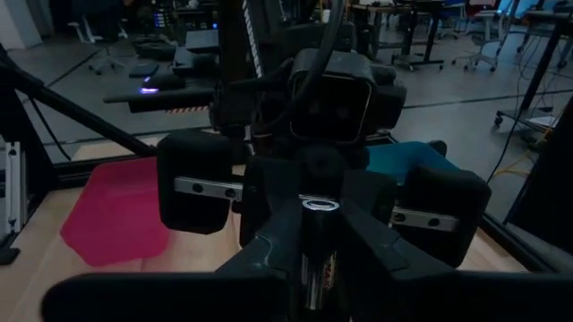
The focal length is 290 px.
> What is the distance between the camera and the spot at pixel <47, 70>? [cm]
Roughly 363.4 cm
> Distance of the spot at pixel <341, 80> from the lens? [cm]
Roughly 16.8 cm
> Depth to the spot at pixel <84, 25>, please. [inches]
Roughly 161.5 in
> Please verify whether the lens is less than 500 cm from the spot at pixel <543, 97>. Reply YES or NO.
YES
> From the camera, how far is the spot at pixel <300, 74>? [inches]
Roughly 7.0 in
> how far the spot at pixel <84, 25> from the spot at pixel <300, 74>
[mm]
Roughly 5266 mm
